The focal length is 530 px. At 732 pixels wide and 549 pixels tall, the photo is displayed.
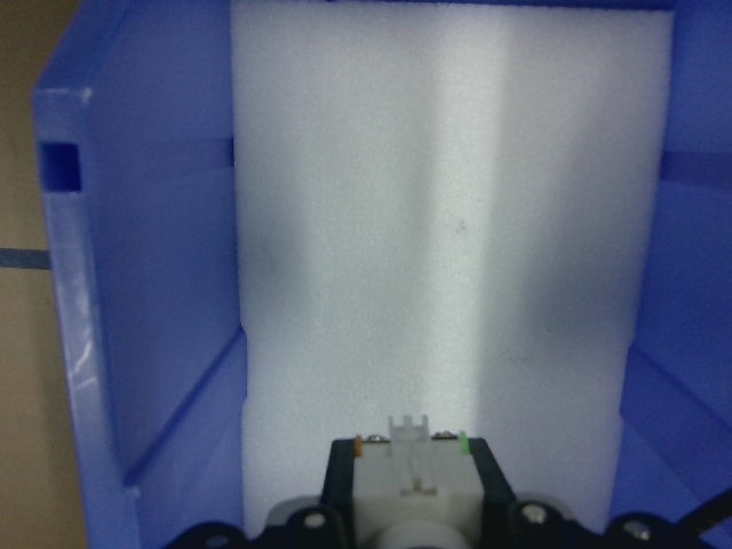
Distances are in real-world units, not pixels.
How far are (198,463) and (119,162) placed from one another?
0.126 m

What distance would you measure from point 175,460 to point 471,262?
15.7 cm

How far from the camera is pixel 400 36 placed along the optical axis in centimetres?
23.5

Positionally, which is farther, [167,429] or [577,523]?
[167,429]

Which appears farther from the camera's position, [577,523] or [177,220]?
[177,220]

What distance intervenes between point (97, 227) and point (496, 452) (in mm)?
232

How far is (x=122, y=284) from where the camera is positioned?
14.4 cm

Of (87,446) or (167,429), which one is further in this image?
(167,429)

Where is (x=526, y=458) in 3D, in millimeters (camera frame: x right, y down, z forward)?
(84, 100, 286)

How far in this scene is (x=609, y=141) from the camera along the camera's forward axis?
0.244m

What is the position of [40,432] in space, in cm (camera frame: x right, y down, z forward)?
(-18.2, 8.8, 29.1)

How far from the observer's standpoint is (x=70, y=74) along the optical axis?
0.122 m

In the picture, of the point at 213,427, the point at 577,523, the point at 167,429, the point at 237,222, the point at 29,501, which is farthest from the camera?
the point at 29,501

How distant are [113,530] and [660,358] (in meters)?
0.232

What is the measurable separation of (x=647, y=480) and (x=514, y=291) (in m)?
0.113

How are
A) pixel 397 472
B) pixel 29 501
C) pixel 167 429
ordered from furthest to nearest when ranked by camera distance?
pixel 29 501, pixel 167 429, pixel 397 472

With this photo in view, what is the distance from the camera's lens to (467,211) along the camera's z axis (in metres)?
0.254

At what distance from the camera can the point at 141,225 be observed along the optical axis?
0.506ft

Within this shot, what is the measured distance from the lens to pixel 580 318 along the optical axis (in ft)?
0.871

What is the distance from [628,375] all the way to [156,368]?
224 mm

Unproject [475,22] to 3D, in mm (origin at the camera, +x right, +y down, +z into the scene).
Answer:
(46, -111, 233)

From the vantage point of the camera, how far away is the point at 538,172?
249mm

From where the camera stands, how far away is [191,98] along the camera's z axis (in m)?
0.191
